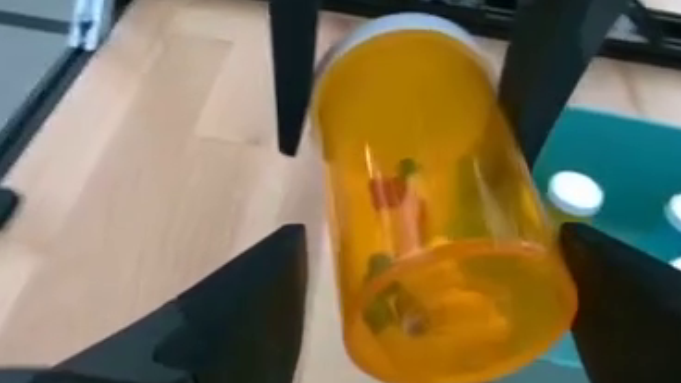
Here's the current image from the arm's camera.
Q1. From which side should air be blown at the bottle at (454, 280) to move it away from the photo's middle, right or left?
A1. Left.

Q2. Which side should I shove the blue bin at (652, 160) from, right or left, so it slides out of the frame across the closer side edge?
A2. Left.

